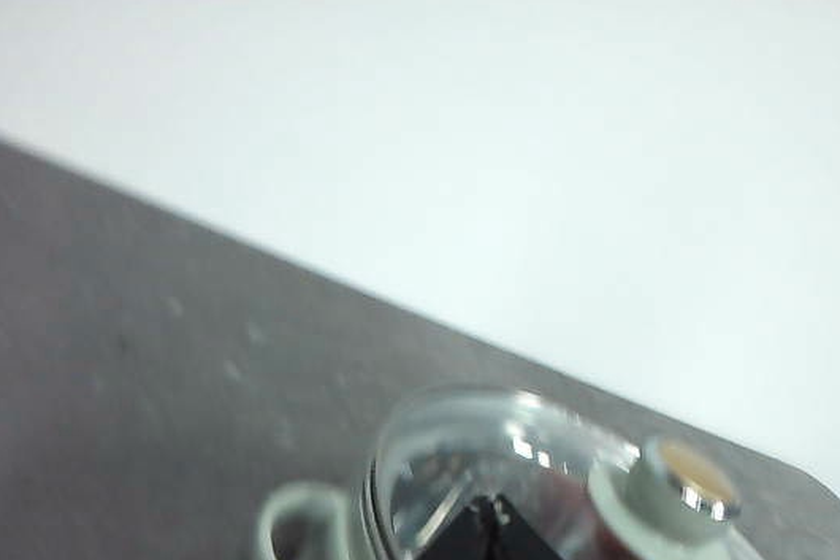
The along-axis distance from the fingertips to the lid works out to 0.142 meters.
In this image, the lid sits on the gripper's right.
